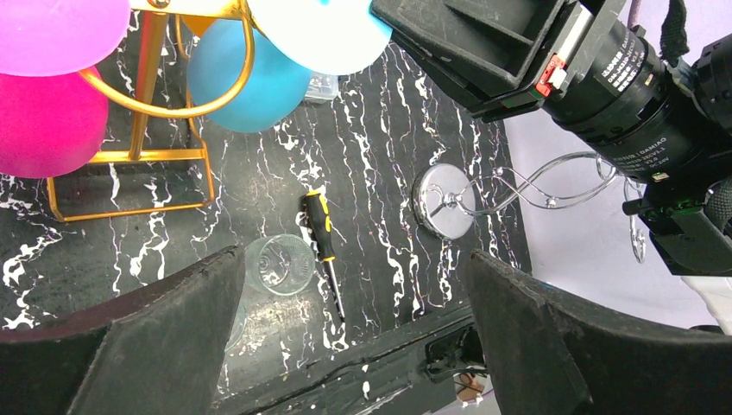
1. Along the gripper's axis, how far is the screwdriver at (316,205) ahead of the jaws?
Close to 10.5 in.
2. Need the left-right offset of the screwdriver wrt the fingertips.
About 2.3 in left.
